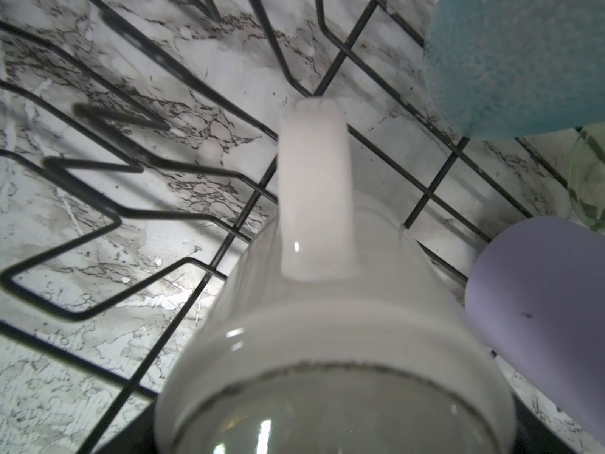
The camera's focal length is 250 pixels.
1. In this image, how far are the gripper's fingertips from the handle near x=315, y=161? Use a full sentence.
The handle is located 73 millimeters from the end effector's fingertips.
